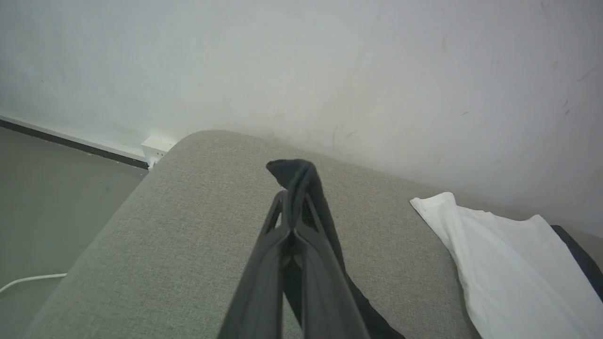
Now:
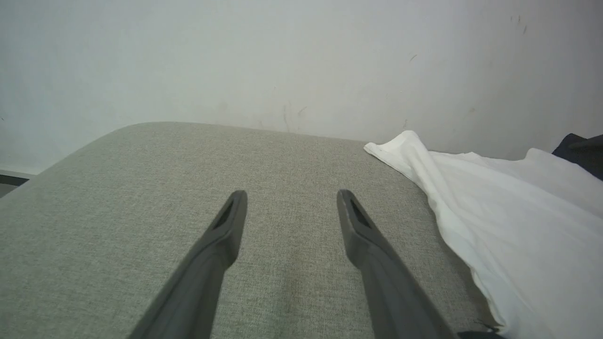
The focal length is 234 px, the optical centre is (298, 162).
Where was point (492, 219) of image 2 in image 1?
[497, 293]
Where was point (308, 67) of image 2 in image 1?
[368, 103]
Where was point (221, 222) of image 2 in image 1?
on the gripper
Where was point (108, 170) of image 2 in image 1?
[216, 209]
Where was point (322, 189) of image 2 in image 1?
[385, 253]
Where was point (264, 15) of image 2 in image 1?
[341, 53]
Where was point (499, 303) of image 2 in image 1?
out of view
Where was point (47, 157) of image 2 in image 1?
[89, 123]
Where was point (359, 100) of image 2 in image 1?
[404, 136]
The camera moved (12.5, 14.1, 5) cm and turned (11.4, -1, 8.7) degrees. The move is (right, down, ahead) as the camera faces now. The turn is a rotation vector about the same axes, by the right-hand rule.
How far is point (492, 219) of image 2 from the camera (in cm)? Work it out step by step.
In image 1: (497, 293)
Lens distortion: too large to triangulate
Estimated depth ~ 21.7 cm
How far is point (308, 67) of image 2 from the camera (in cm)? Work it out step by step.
In image 1: (368, 103)
Lens distortion: small
Without the rotation = (368, 103) rotated by (-11.4, 1, -8.7) degrees = (364, 141)
Shift in y = 141 - 67 = 74 px
Pixels from centre = 141 - 162 = -21 px
Depth = (focal length * move down - pixels from centre * move ahead) / shift = (234 * 14.1 - (-21) * 5) / 74 = (3299.4 - (-105)) / 74 = 3404.4 / 74 = 46.0 cm
